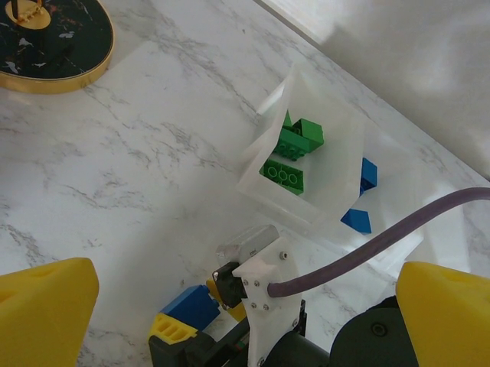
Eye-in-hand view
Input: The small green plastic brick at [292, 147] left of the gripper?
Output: no
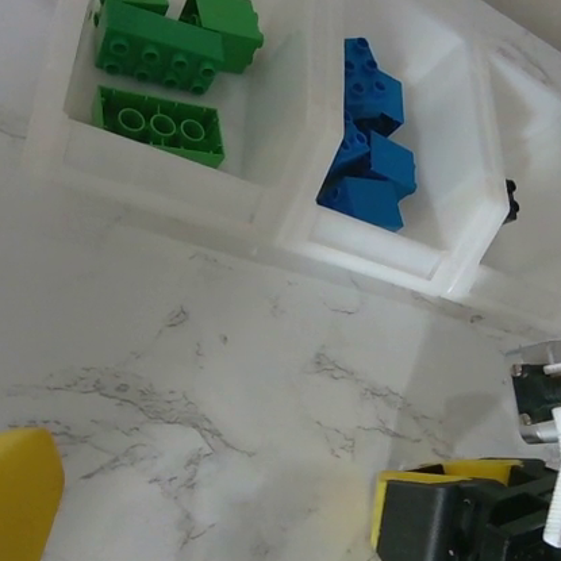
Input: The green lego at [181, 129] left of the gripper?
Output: yes
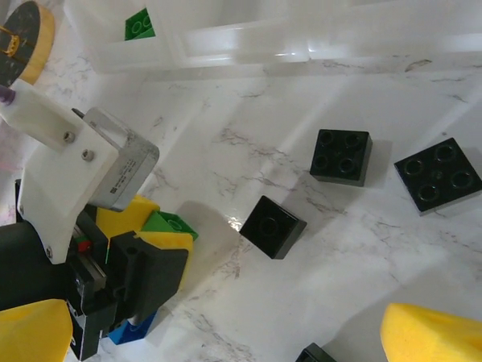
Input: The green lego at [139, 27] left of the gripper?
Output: yes
